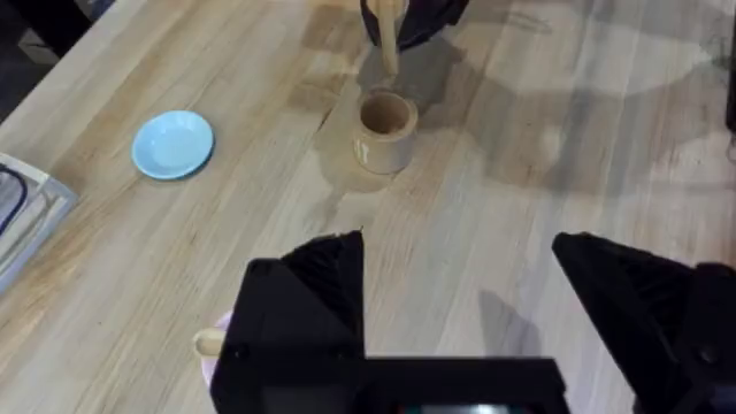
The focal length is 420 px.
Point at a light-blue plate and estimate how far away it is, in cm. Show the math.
Pixel: (175, 139)
Endpoints: (132, 144), (213, 144)
Apparent size = 213 - 132 = 81 px
True size ≈ 8.0 cm
Distance from the camera = focal length * true size / apparent size = 420 * 8.0 / 81 = 41.5 cm
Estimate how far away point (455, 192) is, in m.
0.398
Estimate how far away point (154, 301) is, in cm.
36.0
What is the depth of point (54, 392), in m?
0.331
